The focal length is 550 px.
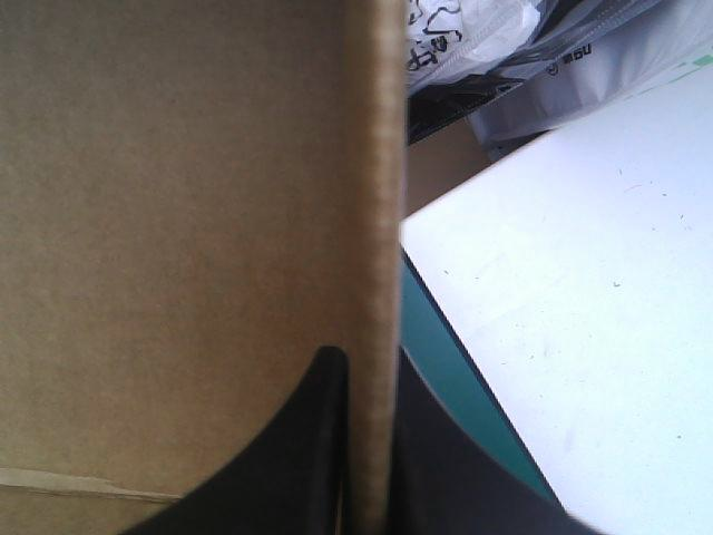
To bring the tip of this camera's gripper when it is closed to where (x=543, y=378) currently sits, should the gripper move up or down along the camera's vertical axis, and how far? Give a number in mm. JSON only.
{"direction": "down", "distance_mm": 70}

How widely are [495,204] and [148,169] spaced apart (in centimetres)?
29.8

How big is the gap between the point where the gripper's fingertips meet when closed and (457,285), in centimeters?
29.4

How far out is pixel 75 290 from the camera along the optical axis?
17.2 centimetres

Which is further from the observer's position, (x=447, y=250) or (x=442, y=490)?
(x=447, y=250)

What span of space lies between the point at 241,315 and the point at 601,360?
0.338 m

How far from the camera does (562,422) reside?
41.7cm

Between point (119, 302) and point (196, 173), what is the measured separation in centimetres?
4.9

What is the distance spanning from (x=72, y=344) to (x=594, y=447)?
0.383m

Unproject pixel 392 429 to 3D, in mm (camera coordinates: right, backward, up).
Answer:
(6, -85, -29)

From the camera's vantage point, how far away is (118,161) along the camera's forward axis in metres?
0.161

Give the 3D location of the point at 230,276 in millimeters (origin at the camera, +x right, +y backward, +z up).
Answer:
(-38, -166, -11)

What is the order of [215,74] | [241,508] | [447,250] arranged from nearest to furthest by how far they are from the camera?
[241,508] → [215,74] → [447,250]

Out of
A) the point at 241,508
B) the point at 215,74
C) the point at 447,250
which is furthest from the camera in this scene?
the point at 447,250

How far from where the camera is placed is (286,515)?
6.2 cm

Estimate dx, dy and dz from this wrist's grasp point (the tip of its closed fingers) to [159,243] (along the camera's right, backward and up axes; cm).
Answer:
(-6.0, -4.3, 3.2)

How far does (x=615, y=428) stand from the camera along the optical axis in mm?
419

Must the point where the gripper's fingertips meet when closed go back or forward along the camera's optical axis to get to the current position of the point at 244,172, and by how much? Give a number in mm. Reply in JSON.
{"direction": "forward", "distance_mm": 36}

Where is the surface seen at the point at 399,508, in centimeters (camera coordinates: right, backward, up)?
(0.6, -7.0, -3.4)

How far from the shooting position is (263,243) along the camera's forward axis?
0.533ft

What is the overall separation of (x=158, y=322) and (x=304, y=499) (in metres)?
0.120

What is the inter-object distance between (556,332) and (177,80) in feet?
1.137

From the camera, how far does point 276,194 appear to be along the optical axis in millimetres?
159

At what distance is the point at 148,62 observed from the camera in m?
0.154

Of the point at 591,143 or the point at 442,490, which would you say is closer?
the point at 442,490

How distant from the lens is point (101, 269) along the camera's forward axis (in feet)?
0.556
